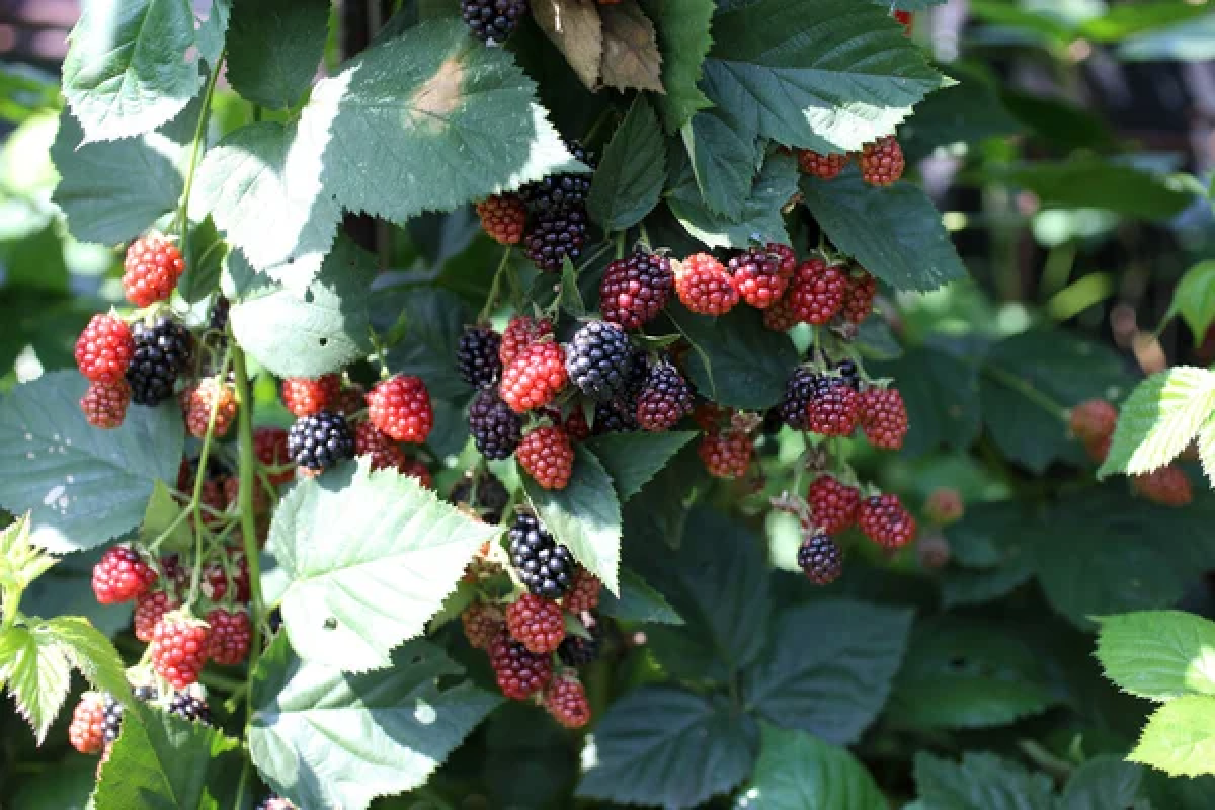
[INFO] point-to-point distance the thorny stem located at (250,525)–the blackberry located at (156,359): 5.2 cm
[INFO] depth reading for the blackberry located at (156,359): 48.7 cm
[INFO] distance from camera to the hanging berry cluster located at (537,620): 46.7 cm
[INFO] est. distance the green leaf located at (432,124) to the hanging berry cluster located at (537,620): 12.8 cm
